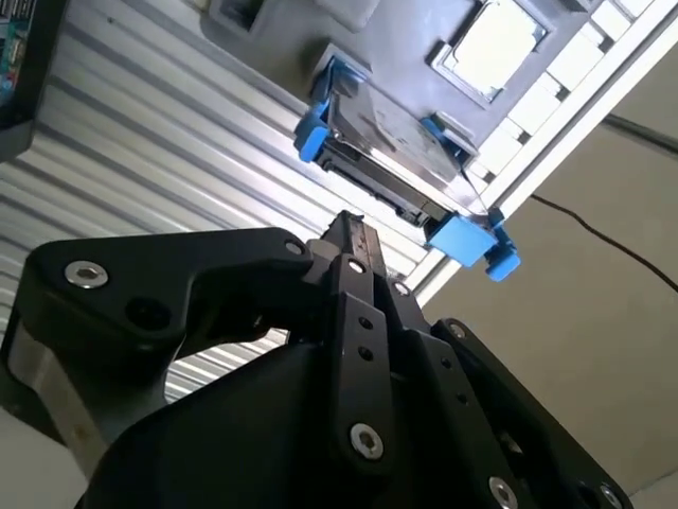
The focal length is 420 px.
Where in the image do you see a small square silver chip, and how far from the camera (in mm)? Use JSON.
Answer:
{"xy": [493, 44], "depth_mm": 276}

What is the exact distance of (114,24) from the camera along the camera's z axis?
0.948 feet

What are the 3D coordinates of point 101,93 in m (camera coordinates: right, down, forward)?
(-0.178, -0.119, 0.313)

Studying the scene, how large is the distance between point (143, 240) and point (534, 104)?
31.4 cm

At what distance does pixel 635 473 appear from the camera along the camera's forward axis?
211.1 cm

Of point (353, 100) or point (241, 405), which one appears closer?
point (241, 405)

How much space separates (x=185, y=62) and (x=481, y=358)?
294mm

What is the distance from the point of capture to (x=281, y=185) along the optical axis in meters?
0.351

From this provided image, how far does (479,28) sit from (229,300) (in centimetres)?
26.2

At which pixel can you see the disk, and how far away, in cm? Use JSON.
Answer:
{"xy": [392, 148], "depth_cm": 19.6}

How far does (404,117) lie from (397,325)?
0.206 meters

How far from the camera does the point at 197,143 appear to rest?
0.333 metres

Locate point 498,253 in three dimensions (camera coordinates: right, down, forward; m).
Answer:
(0.077, 0.001, 0.200)

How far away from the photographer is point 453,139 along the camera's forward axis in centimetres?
28.7

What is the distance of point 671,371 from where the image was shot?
5.499 feet

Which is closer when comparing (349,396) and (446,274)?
(349,396)

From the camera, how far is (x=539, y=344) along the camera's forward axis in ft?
5.208

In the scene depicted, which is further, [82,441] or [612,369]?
[612,369]

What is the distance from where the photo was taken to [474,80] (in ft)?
0.943
